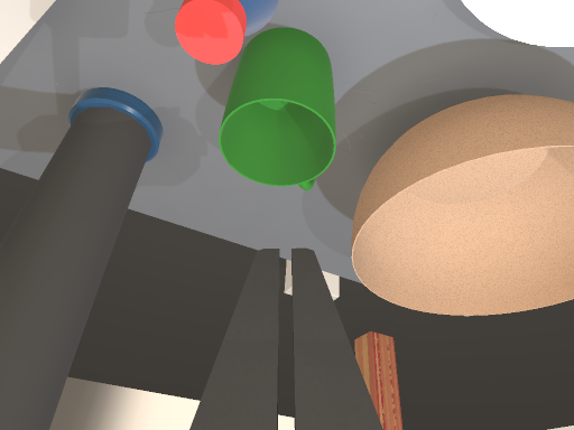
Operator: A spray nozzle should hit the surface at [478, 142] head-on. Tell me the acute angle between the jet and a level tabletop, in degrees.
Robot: 3
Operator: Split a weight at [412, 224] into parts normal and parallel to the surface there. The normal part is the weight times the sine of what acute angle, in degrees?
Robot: 38
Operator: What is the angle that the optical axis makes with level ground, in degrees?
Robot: 38
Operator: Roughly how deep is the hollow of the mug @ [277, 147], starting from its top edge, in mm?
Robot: 94
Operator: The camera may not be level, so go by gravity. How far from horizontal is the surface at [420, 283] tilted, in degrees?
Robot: 80
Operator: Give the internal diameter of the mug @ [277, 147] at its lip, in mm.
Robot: 85
